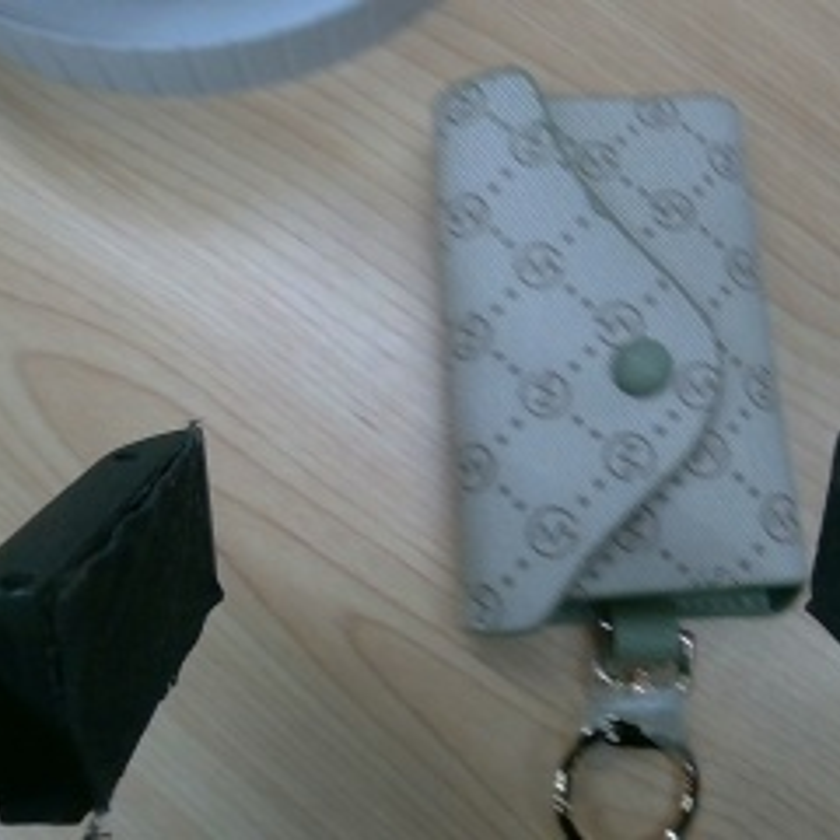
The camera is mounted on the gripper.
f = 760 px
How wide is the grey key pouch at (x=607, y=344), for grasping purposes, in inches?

2.4 in or so.

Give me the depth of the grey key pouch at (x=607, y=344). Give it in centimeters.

13.5 cm, roughly.

